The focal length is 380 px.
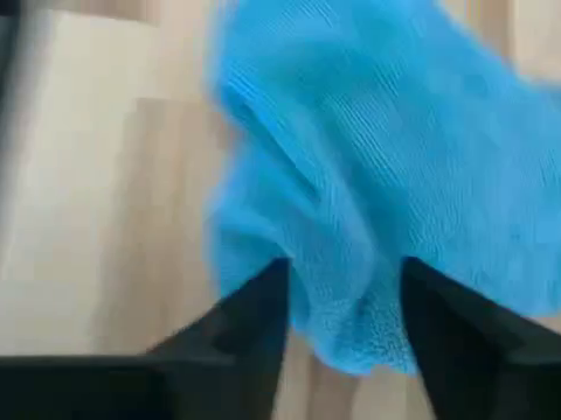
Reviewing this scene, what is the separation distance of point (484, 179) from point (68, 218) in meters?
0.17

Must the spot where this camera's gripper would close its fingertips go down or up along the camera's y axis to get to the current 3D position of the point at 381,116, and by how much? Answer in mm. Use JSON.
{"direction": "up", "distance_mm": 55}

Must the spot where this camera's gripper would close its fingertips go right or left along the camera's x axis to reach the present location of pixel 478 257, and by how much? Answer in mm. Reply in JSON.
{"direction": "right", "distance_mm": 54}

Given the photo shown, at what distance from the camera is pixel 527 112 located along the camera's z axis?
0.491 ft

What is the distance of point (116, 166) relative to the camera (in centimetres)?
16.9

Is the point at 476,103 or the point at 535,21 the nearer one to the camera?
the point at 476,103

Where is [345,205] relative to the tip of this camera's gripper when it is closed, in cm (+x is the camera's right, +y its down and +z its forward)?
(0.3, -2.0, 2.3)

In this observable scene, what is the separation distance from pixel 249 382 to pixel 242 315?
1.2 centimetres

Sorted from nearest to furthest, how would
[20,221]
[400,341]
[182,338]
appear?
[182,338], [400,341], [20,221]

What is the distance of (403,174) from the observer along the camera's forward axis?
135mm

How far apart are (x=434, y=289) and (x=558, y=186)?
0.351 ft

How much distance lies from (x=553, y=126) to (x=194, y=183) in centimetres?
15.4

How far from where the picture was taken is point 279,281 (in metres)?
0.09

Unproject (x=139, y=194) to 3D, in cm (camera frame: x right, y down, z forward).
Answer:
(-5.9, -0.7, 16.6)

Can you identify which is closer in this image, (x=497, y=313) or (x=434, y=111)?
(x=497, y=313)

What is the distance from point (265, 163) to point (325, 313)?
0.06 metres

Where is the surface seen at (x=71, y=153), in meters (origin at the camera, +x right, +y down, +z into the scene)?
(-0.089, -0.024, 0.170)

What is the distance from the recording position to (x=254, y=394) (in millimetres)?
64

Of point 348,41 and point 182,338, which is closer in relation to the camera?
point 182,338

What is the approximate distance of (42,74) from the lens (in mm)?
177

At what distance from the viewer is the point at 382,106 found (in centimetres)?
14.1

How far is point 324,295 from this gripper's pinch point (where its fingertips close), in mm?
22

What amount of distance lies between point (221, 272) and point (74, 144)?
8.8 cm

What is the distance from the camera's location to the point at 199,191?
0.16m

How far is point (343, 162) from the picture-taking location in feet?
0.45

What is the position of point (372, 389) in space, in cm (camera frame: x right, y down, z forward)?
(3.8, 7.3, 15.1)

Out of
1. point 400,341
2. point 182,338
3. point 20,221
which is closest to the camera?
point 182,338
